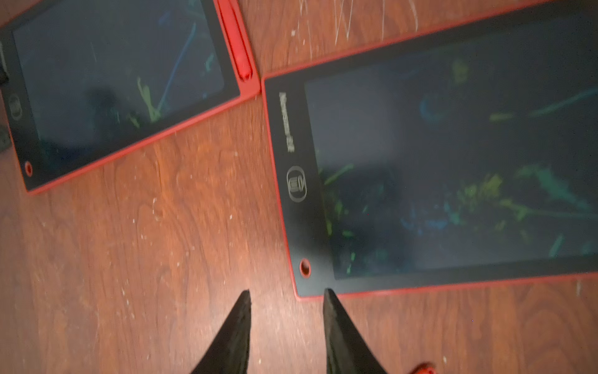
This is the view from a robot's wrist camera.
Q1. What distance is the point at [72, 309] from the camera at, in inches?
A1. 6.8 inches

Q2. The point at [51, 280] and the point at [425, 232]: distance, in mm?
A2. 290 millimeters

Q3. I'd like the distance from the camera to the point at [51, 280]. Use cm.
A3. 17.5 centimeters

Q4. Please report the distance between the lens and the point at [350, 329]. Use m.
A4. 0.071 meters

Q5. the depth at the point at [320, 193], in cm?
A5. 13.6 centimeters

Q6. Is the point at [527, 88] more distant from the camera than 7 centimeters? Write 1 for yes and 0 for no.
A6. 1

